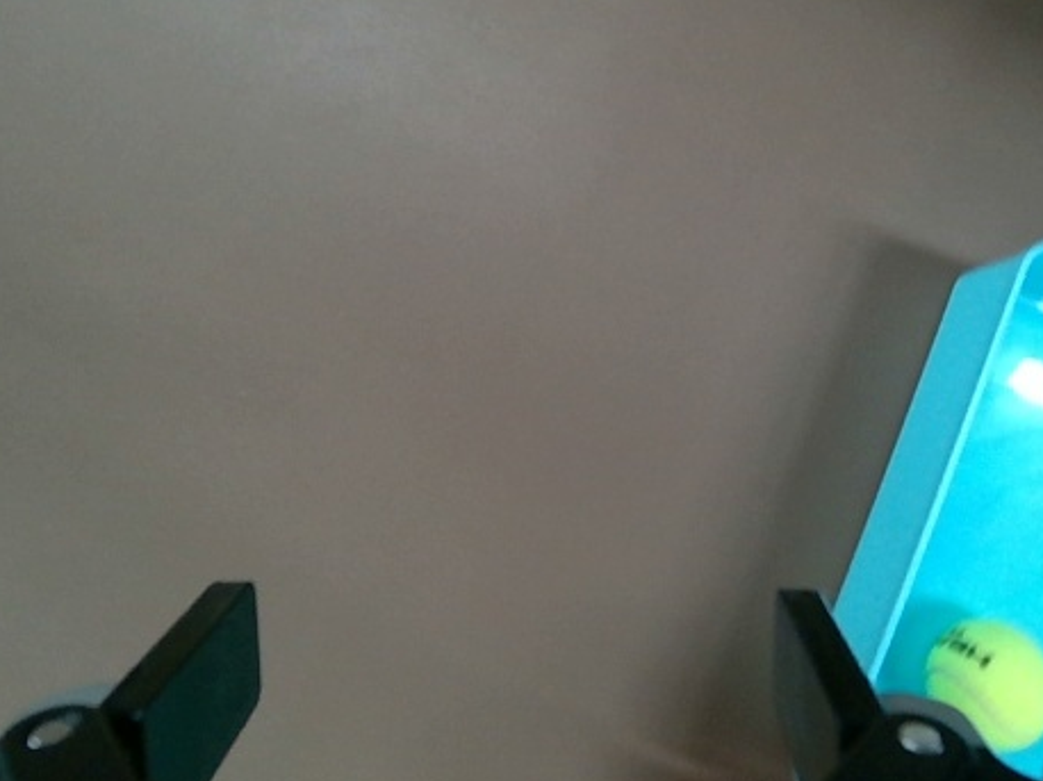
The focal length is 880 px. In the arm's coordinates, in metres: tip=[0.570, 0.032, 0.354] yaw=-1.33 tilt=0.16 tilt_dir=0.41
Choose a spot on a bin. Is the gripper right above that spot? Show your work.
Bin: at (921, 465)
Going straight down, the gripper lands at: (575, 416)
Error right in the picture ≈ 0.183 m
Error up in the picture ≈ -0.023 m
Picture right, in the arm's axes = (cos(yaw), sin(yaw)) = (cos(-1.33), sin(-1.33)) = (0.238, -0.971)
Picture up, in the arm's axes = (-sin(yaw), cos(yaw)) = (0.971, 0.238)
Move = error right · picture right + error up · picture up = 0.183 · (0.238, -0.971) + (-0.023) · (0.971, 0.238) = (0.021, -0.183) m
New position = tip + move = (0.570, 0.032) + (0.021, -0.183) = (0.591, -0.151) m
Length of the move = √(0.021² + (-0.183)²) = 0.184 m
Lined up (within 0.02 m)? 0.184 ≥ 0.02, so no
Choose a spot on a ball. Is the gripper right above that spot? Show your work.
Ball: at (987, 677)
Going straight down, the gripper lands at: (575, 416)
Error right in the picture ≈ 0.216 m
Error up in the picture ≈ -0.135 m
Picture right, in the arm's axes = (cos(yaw), sin(yaw)) = (cos(-1.33), sin(-1.33)) = (0.238, -0.971)
Picture up, in the arm's axes = (-sin(yaw), cos(yaw)) = (0.971, 0.238)
Move = error right · picture right + error up · picture up = 0.216 · (0.238, -0.971) + (-0.135) · (0.971, 0.238) = (-0.080, -0.242) m
New position = tip + move = (0.570, 0.032) + (-0.080, -0.242) = (0.490, -0.210) m
Length of the move = √((-0.080)² + (-0.242)²) = 0.255 m
Lined up (within 0.02 m)? 0.255 ≥ 0.02, so no
